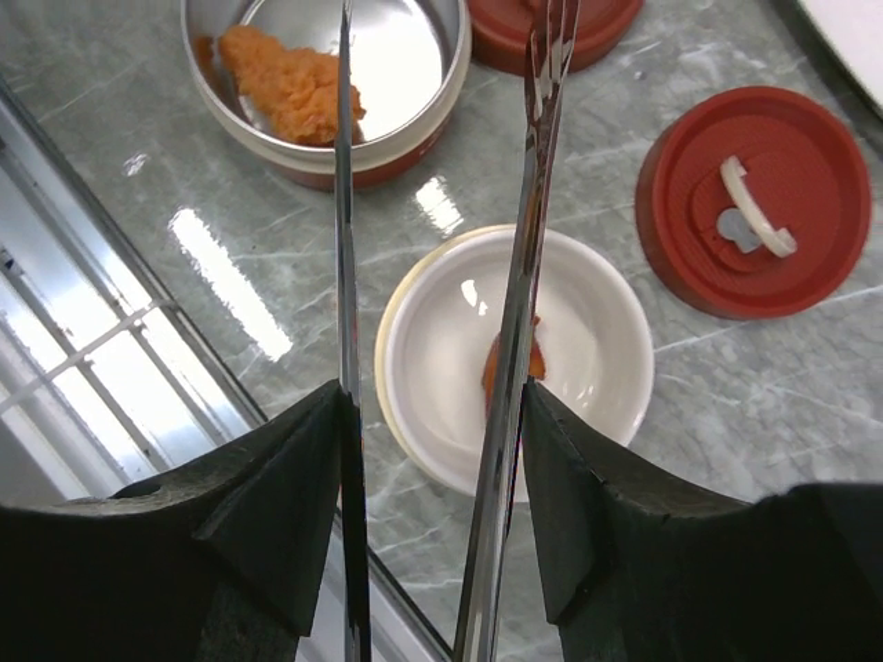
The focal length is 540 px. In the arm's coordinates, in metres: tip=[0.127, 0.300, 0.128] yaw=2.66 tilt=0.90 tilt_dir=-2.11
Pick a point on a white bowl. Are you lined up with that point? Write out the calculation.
White bowl: pixel (439, 324)
Going straight down, the gripper lands at: (429, 373)
Offset right in the image ≈ 0.005 m
Offset up in the image ≈ 0.023 m
Image right, in the arm's axes = (cos(yaw), sin(yaw)) = (cos(2.66), sin(2.66)) = (-0.886, 0.463)
Image up, in the arm's axes = (-sin(yaw), cos(yaw)) = (-0.463, -0.886)
Move = offset right * image right + offset up * image up = 0.005 * (-0.886, 0.463) + 0.023 * (-0.463, -0.886) = (-0.015, -0.018) m
New position = tip + move = (0.127, 0.300) + (-0.015, -0.018) = (0.112, 0.282) m
Length of the move = sqrt((-0.015)^2 + (-0.018)^2) = 0.023 m
Lined up (within 0.02 m)? 0.023 >= 0.02, so no
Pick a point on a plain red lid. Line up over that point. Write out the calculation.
Plain red lid: pixel (807, 179)
Going straight down, the gripper lands at: (429, 373)
Offset right in the image ≈ 0.191 m
Offset up in the image ≈ 0.096 m
Image right, in the arm's axes = (cos(yaw), sin(yaw)) = (cos(2.66), sin(2.66)) = (-0.886, 0.463)
Image up, in the arm's axes = (-sin(yaw), cos(yaw)) = (-0.463, -0.886)
Move = offset right * image right + offset up * image up = 0.191 * (-0.886, 0.463) + 0.096 * (-0.463, -0.886) = (-0.214, 0.003) m
New position = tip + move = (0.127, 0.300) + (-0.214, 0.003) = (-0.087, 0.303) m
Length of the move = sqrt((-0.214)^2 + 0.003^2) = 0.214 m
Lined up already (within 0.02 m)? 0.214 >= 0.02, so no
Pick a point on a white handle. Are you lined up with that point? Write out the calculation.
White handle: pixel (780, 242)
Going straight down, the gripper lands at: (429, 373)
Offset right in the image ≈ 0.161 m
Offset up in the image ≈ 0.061 m
Image right, in the arm's axes = (cos(yaw), sin(yaw)) = (cos(2.66), sin(2.66)) = (-0.886, 0.463)
Image up, in the arm's axes = (-sin(yaw), cos(yaw)) = (-0.463, -0.886)
Move = offset right * image right + offset up * image up = 0.161 * (-0.886, 0.463) + 0.061 * (-0.463, -0.886) = (-0.171, 0.020) m
New position = tip + move = (0.127, 0.300) + (-0.171, 0.020) = (-0.044, 0.320) m
Length of the move = sqrt((-0.171)^2 + 0.020^2) = 0.172 m
Lined up (within 0.02 m)? 0.172 >= 0.02, so no
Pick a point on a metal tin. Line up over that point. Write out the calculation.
Metal tin: pixel (411, 44)
Going straight down, the gripper lands at: (429, 373)
Offset right in the image ≈ -0.008 m
Offset up in the image ≈ 0.155 m
Image right, in the arm's axes = (cos(yaw), sin(yaw)) = (cos(2.66), sin(2.66)) = (-0.886, 0.463)
Image up, in the arm's axes = (-sin(yaw), cos(yaw)) = (-0.463, -0.886)
Move = offset right * image right + offset up * image up = -0.008 * (-0.886, 0.463) + 0.155 * (-0.463, -0.886) = (-0.065, -0.141) m
New position = tip + move = (0.127, 0.300) + (-0.065, -0.141) = (0.062, 0.159) m
Length of the move = sqrt((-0.065)^2 + (-0.141)^2) = 0.155 m
Lined up already (within 0.02 m)? 0.155 >= 0.02, so no
